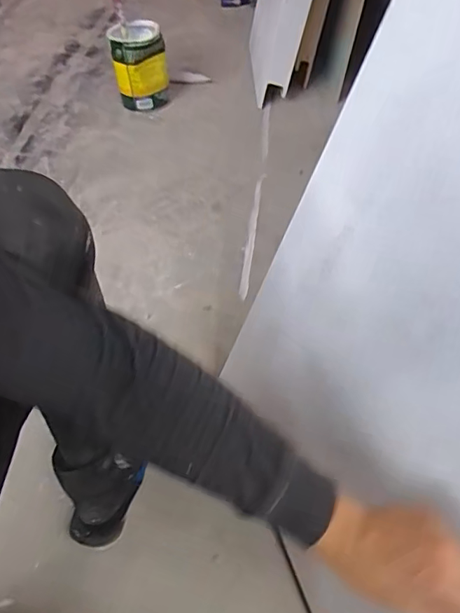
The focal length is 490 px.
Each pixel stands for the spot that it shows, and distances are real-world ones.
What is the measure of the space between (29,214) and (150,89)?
1.13 metres

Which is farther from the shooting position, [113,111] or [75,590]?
[113,111]

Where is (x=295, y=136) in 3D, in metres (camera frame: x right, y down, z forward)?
(0.183, -0.458, 1.440)

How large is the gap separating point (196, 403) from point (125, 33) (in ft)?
4.57

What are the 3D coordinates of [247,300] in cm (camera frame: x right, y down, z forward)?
(3.7, -0.7, 102.0)

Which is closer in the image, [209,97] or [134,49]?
[134,49]

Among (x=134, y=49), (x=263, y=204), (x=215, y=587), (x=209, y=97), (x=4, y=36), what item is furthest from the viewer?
(x=4, y=36)

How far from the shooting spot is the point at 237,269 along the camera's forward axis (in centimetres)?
107.2

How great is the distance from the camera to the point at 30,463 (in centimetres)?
75.3

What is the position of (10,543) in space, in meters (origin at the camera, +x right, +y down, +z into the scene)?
(-0.323, 0.349, 0.686)

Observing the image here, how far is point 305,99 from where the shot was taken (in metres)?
1.48

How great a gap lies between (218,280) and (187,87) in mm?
875

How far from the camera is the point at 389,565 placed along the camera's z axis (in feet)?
1.17

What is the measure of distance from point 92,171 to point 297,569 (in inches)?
46.61

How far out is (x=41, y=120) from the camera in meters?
1.57

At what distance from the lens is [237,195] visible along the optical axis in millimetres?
1271

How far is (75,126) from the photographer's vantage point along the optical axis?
1.53 m

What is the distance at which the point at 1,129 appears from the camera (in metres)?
1.58

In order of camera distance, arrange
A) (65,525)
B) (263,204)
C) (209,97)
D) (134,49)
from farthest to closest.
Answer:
(209,97) → (134,49) → (263,204) → (65,525)

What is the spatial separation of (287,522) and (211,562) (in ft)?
1.13

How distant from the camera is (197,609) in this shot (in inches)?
24.50

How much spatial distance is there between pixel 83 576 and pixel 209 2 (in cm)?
208.7

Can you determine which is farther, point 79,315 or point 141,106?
point 141,106
